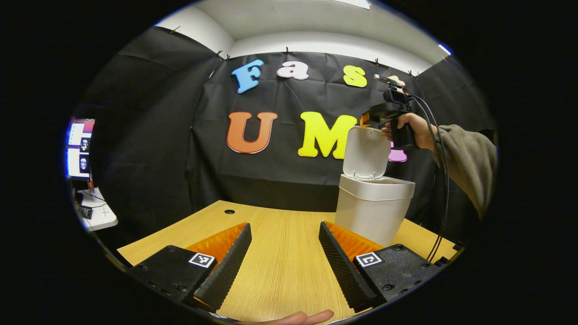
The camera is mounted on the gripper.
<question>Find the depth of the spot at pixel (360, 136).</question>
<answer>42.2 cm</answer>
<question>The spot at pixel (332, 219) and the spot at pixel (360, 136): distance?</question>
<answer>43.3 cm</answer>
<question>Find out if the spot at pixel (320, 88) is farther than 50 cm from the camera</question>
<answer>yes</answer>
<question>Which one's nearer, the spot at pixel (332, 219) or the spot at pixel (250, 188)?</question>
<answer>the spot at pixel (332, 219)</answer>
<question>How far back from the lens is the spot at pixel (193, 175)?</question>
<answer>71.5 cm</answer>
